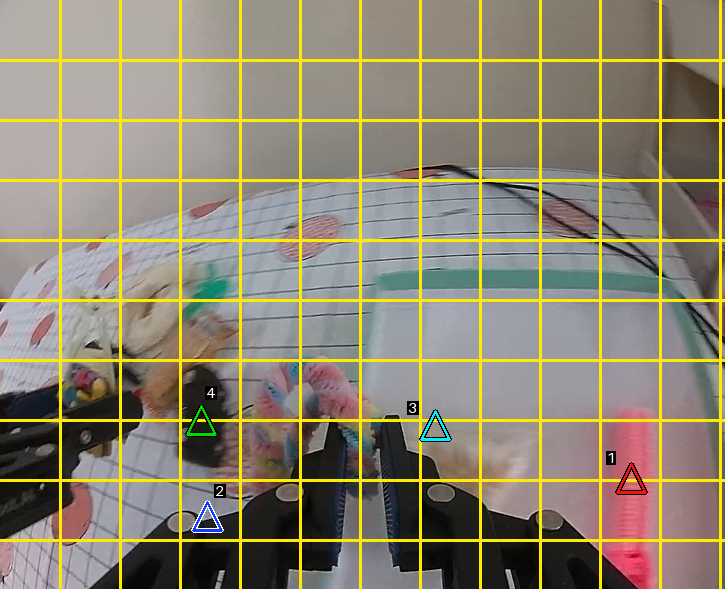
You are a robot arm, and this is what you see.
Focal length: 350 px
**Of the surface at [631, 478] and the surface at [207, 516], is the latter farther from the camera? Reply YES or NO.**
YES

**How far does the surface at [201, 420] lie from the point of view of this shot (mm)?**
198mm

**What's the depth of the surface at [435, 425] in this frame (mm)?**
189mm

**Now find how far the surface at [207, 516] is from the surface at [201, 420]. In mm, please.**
63mm

